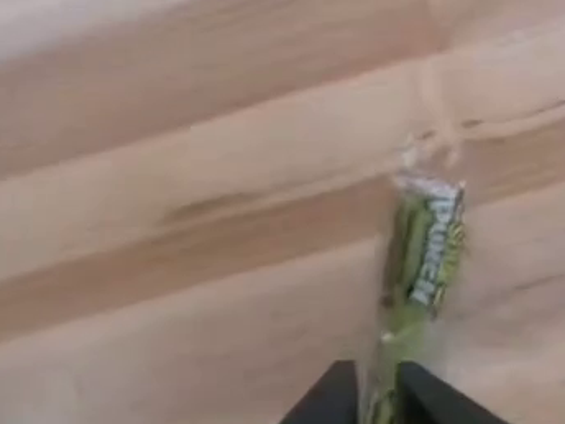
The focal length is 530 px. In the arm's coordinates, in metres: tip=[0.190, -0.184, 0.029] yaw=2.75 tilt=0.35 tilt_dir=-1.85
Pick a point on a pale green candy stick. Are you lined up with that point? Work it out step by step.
Pale green candy stick: at (421, 265)
Going straight down, the gripper lands at: (375, 351)
Offset right in the picture ≈ 0.012 m
Offset up in the picture ≈ 0.026 m
Picture right, in the arm's axes = (cos(yaw), sin(yaw)) = (cos(2.75), sin(2.75)) = (-0.924, 0.382)
Picture up, in the arm's axes = (-sin(yaw), cos(yaw)) = (-0.382, -0.924)
Move = offset right × picture right + offset up × picture up = 0.012 × (-0.924, 0.382) + 0.026 × (-0.382, -0.924) = (-0.021, -0.019) m
Target = tip + move = (0.190, -0.184) + (-0.021, -0.019) = (0.169, -0.203) m
Length of the move = √((-0.021)² + (-0.019)²) = 0.028 m
Lined up (within 0.02 m)? 0.028 ≥ 0.02, so no
